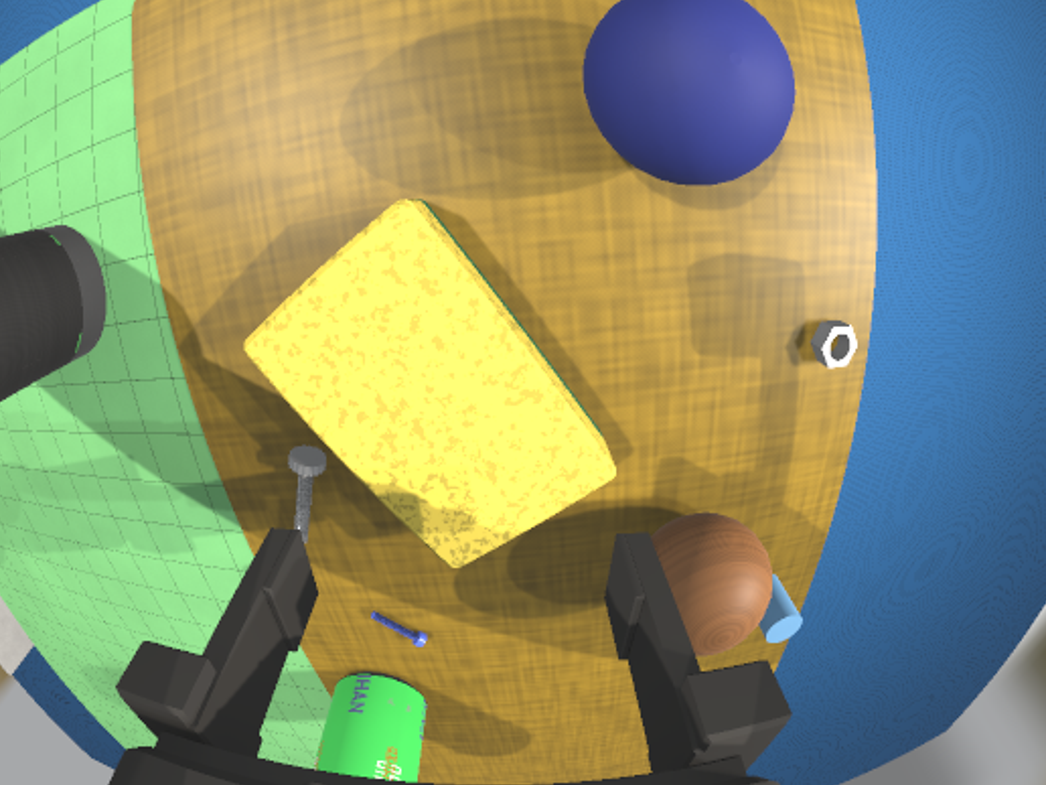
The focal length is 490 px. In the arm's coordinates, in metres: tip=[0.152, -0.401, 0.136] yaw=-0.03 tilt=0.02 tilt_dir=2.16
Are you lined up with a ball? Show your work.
Ball: at (714, 579)
Where the gripper would land: (465, 489)
Offset right in the image ~ 0.082 m
Offset up in the image ~ -0.028 m
Image right, in the arm's axes = (cos(yaw), sin(yaw)) = (cos(-0.03), sin(-0.03)) = (1.000, -0.030)
Image up, in the arm's axes = (-sin(yaw), cos(yaw)) = (0.030, 1.000)
Move = offset right * image right + offset up * image up = 0.082 * (1.000, -0.030) + (-0.028) * (0.030, 1.000) = (0.081, -0.030) m
Target = tip + move = (0.152, -0.401) + (0.081, -0.030) = (0.233, -0.431) m
Length of the move = sqrt(0.081**2 + (-0.030)**2) = 0.086 m
Lined up (within 0.02 m)? 0.086 >= 0.02, so no
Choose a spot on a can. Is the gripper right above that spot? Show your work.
Can: at (374, 729)
Where the gripper would land: (465, 489)
Offset right in the image ~ -0.050 m
Offset up in the image ~ -0.143 m
Image right, in the arm's axes = (cos(yaw), sin(yaw)) = (cos(-0.03), sin(-0.03)) = (1.000, -0.030)
Image up, in the arm's axes = (-sin(yaw), cos(yaw)) = (0.030, 1.000)
Move = offset right * image right + offset up * image up = -0.050 * (1.000, -0.030) + (-0.143) * (0.030, 1.000) = (-0.054, -0.141) m
Target = tip + move = (0.152, -0.401) + (-0.054, -0.141) = (0.098, -0.542) m
Length of the move = sqrt((-0.054)**2 + (-0.141)**2) = 0.151 m
Lined up (within 0.02 m)? 0.151 >= 0.02, so no
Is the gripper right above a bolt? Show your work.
Bolt: at (307, 467)
Where the gripper would land: (465, 489)
Offset right in the image ~ -0.058 m
Offset up in the image ~ -0.003 m
Image right, in the arm's axes = (cos(yaw), sin(yaw)) = (cos(-0.03), sin(-0.03)) = (1.000, -0.030)
Image up, in the arm's axes = (-sin(yaw), cos(yaw)) = (0.030, 1.000)
Move = offset right * image right + offset up * image up = -0.058 * (1.000, -0.030) + (-0.003) * (0.030, 1.000) = (-0.058, -0.001) m
Target = tip + move = (0.152, -0.401) + (-0.058, -0.001) = (0.094, -0.402) m
Length of the move = sqrt((-0.058)**2 + (-0.001)**2) = 0.058 m
Lined up (within 0.02 m)? 0.058 >= 0.02, so no
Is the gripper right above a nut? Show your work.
Nut: at (842, 343)
Where the gripper would land: (465, 489)
Offset right in the image ~ 0.144 m
Offset up in the image ~ 0.041 m
Image right, in the arm's axes = (cos(yaw), sin(yaw)) = (cos(-0.03), sin(-0.03)) = (1.000, -0.030)
Image up, in the arm's axes = (-sin(yaw), cos(yaw)) = (0.030, 1.000)
Move = offset right * image right + offset up * image up = 0.144 * (1.000, -0.030) + 0.041 * (0.030, 1.000) = (0.145, 0.037) m
Target = tip + move = (0.152, -0.401) + (0.145, 0.037) = (0.297, -0.364) m
Length of the move = sqrt(0.145**2 + 0.037**2) = 0.150 m
Lined up (within 0.02 m)? 0.150 >= 0.02, so no
